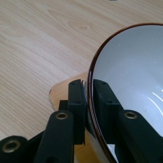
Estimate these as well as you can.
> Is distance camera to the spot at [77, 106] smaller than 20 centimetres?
yes
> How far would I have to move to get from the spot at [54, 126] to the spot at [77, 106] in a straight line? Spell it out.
two centimetres
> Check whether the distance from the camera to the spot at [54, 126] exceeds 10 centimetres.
no
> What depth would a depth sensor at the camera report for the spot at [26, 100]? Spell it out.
fifteen centimetres
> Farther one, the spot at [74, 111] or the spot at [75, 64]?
the spot at [75, 64]
